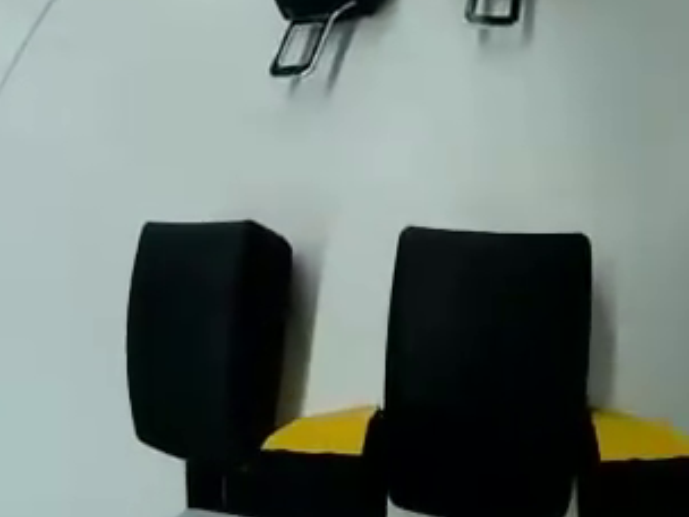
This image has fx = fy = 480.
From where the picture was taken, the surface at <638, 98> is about 147 mm away.
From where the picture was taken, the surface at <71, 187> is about 235 mm away.
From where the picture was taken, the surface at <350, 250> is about 168 mm away.
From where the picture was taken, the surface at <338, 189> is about 177 mm away.
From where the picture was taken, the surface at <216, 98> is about 215 mm away.
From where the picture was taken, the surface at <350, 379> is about 154 mm away.
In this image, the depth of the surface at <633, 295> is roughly 130 mm.
